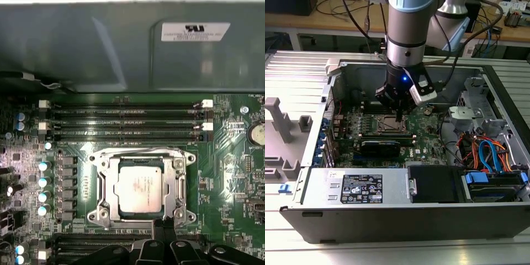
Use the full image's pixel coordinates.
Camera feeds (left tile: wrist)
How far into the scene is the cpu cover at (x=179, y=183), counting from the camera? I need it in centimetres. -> 19.9 centimetres
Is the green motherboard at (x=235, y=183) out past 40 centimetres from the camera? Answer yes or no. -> no
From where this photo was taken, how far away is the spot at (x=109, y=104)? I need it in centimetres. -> 21.3 centimetres
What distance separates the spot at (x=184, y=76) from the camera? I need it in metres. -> 0.166 metres
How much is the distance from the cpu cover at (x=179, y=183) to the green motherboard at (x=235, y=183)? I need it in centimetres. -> 5.4 centimetres
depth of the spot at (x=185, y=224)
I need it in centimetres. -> 20.2 centimetres
